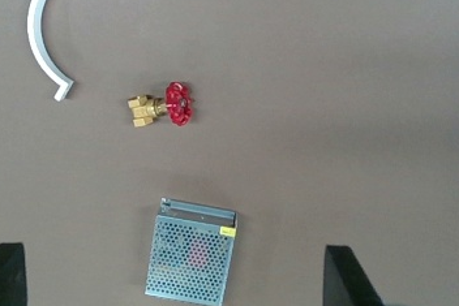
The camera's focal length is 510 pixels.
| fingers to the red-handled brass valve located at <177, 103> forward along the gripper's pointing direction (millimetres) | 420 |
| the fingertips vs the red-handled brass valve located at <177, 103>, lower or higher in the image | lower |
